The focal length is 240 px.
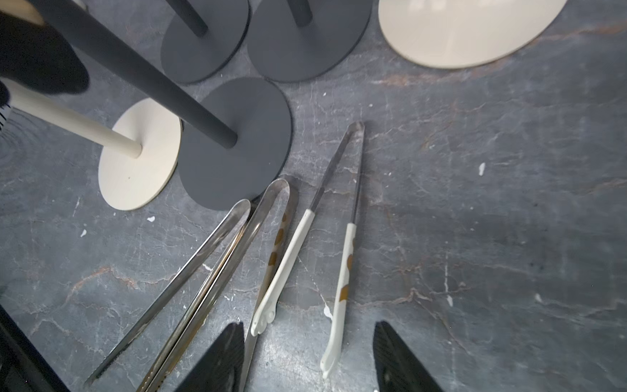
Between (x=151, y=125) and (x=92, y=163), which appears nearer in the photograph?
(x=151, y=125)

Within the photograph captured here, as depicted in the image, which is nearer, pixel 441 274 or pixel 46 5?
pixel 46 5

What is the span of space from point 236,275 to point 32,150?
0.46 m

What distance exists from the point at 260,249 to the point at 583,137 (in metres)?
0.25

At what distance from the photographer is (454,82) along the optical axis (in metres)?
0.20

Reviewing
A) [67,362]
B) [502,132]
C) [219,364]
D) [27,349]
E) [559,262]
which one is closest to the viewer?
[219,364]

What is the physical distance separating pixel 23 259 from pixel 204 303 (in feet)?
1.08

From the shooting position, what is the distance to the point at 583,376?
5.41 inches

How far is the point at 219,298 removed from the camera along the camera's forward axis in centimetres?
22.0

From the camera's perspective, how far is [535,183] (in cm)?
16.5

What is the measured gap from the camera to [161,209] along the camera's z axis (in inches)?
10.56

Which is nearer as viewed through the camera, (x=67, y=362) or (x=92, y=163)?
(x=67, y=362)

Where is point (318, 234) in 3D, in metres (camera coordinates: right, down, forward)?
(0.004, 0.030, 0.204)

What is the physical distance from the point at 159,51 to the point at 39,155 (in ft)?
0.87

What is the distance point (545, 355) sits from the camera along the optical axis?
0.14 metres

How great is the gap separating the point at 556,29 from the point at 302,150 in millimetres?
209

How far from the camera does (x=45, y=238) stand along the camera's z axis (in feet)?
1.07

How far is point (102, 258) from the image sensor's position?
0.28 metres

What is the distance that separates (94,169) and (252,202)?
0.27 m

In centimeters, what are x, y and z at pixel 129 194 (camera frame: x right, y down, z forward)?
(-22.3, -0.1, 28.5)

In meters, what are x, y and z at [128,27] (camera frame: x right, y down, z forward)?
(-0.298, -0.252, 0.379)

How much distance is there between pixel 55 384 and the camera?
0.854ft

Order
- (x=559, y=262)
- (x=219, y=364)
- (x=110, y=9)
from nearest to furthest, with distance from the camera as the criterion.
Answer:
(x=219, y=364)
(x=559, y=262)
(x=110, y=9)
